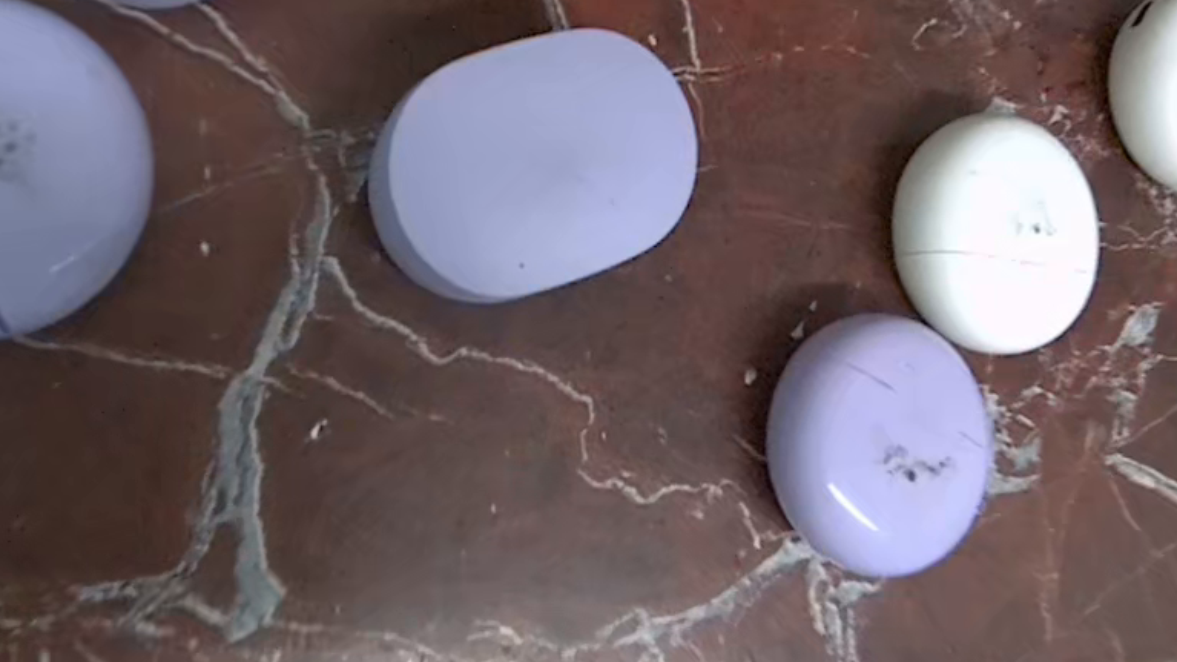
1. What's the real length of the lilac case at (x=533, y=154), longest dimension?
About 6.0 centimeters
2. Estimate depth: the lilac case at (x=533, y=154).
About 17.6 centimeters
